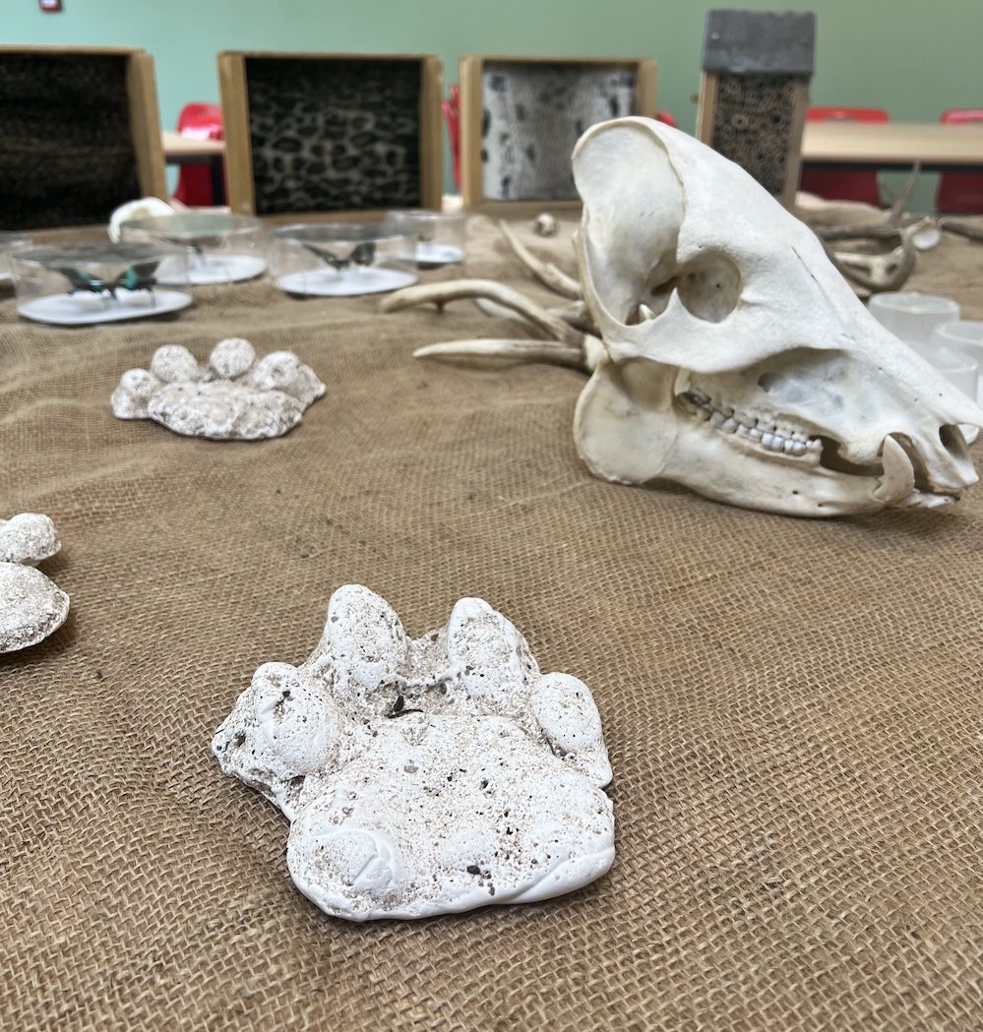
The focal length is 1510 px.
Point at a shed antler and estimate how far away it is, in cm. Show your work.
Position in the image: (514, 304)
Edges: (383, 300), (596, 330)
Apparent size = √((596 − 383)² + (330 − 300)²) = 215 px
Actual size ≈ 16.5 cm
Depth = focal length × actual size ÷ apparent size = 1510 × 16.5 ÷ 215 = 115.9 cm
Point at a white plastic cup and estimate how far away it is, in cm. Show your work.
Position in the image: (913, 314)
Edges: (870, 310), (958, 317)
Apparent size = √((958 − 870)² + (317 − 310)²) = 88 px
Actual size ≈ 6.7 cm
Depth = focal length × actual size ÷ apparent size = 1510 × 6.7 ÷ 88 = 115.0 cm
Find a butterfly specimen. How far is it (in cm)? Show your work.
Position in the image: (110, 286)
Edges: (53, 272), (155, 277)
Apparent size = √((155 − 53)² + (277 − 272)²) = 102 px
Actual size ≈ 8.3 cm
Depth = focal length × actual size ÷ apparent size = 1510 × 8.3 ÷ 102 = 122.9 cm
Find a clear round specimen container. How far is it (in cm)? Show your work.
Position in the image: (96, 282)
Edges: (14, 285), (189, 291)
Apparent size = √((189 − 14)² + (291 − 285)²) = 175 px
Actual size ≈ 14.0 cm
Depth = focal length × actual size ÷ apparent size = 1510 × 14.0 ÷ 175 = 120.8 cm
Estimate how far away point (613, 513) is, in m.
0.919
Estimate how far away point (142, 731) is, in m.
0.754
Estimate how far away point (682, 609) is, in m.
0.835
